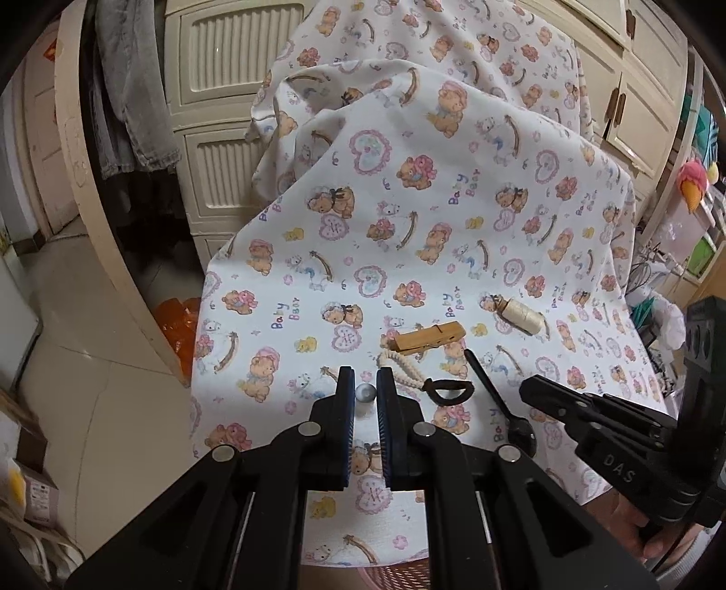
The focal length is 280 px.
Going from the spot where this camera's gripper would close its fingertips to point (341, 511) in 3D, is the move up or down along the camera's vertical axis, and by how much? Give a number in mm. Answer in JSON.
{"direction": "down", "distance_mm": 100}

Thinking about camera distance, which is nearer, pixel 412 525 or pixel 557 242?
pixel 412 525

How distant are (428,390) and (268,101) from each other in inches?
14.07

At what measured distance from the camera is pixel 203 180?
0.45m

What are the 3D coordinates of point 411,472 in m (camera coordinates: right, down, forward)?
(0.013, 0.045, 0.064)

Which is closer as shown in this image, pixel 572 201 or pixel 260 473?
pixel 260 473

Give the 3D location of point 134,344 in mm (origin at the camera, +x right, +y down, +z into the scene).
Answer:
(-686, 125, 630)

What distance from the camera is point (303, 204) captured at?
0.20 metres

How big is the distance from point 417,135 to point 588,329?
1.086 ft

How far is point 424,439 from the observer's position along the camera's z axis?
72mm

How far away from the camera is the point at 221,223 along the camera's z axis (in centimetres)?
52.5

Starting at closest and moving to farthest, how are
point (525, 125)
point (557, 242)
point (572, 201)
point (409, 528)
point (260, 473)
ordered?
1. point (260, 473)
2. point (409, 528)
3. point (525, 125)
4. point (572, 201)
5. point (557, 242)

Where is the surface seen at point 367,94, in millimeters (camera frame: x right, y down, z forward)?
(4, -151, 161)

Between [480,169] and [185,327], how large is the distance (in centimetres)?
66.8

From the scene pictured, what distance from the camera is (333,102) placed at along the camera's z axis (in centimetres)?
21.0

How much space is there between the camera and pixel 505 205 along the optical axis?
9.02 inches

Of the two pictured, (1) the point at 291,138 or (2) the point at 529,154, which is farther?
(1) the point at 291,138

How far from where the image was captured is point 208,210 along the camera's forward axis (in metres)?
0.50

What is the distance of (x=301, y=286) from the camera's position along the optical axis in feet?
0.89

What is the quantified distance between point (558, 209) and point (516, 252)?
0.07m

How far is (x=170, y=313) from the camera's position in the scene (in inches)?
22.85

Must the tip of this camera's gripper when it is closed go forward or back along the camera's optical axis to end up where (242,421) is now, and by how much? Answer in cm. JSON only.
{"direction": "forward", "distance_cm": 4.5}

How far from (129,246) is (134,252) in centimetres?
4.1

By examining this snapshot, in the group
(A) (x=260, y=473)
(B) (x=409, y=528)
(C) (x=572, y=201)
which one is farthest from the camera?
(C) (x=572, y=201)

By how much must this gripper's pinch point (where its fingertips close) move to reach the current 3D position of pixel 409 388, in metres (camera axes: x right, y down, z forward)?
(0.039, 0.034, 0.084)

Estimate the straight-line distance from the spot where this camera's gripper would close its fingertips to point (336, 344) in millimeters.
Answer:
106

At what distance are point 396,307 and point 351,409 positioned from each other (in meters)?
0.19
